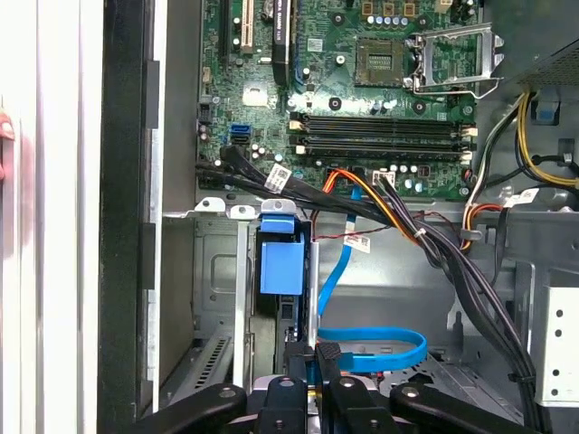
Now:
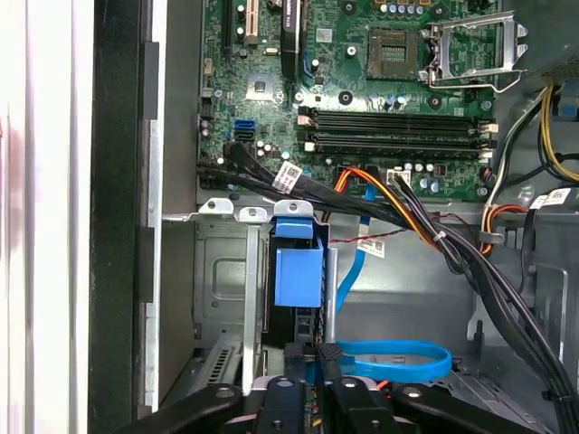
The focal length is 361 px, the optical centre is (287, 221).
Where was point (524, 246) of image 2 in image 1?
[498, 242]
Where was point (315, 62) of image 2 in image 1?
[306, 71]
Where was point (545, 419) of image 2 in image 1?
[516, 401]
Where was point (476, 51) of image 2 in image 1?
[458, 60]
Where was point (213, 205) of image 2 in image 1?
[207, 204]
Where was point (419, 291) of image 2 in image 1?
[404, 285]
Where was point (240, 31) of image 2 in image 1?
[236, 41]
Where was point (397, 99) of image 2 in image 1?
[383, 104]
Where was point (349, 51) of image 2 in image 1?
[338, 60]
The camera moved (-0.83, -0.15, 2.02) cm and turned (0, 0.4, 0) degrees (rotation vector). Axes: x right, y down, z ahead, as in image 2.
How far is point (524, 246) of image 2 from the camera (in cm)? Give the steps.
Same point in image 1: (498, 242)
Lens distortion: small
Without the rotation = (498, 242) rotated by (0, -0.4, 0) degrees = (495, 242)
Disparity in x = 495 - 524 = -29 px
Pixels from centre = 495 - 287 = 208 px
Depth = (focal length * move right - pixels from centre * move ahead) / disparity = (361 * (-0.83) - 208 * 2.02) / (-29) = (-299.63 - 420.16) / (-29) = -719.79 / (-29) = 24.8 cm
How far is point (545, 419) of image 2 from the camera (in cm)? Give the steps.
Same point in image 1: (516, 401)
Lens distortion: small
Without the rotation = (516, 401) rotated by (0, -0.4, 0) degrees = (512, 400)
Disparity in x = 512 - 545 = -33 px
Pixels from centre = 512 - 287 = 225 px
Depth = (focal length * move right - pixels from centre * move ahead) / disparity = (361 * (-0.83) - 225 * 2.02) / (-33) = (-299.63 - 454.5) / (-33) = -754.13 / (-33) = 22.9 cm
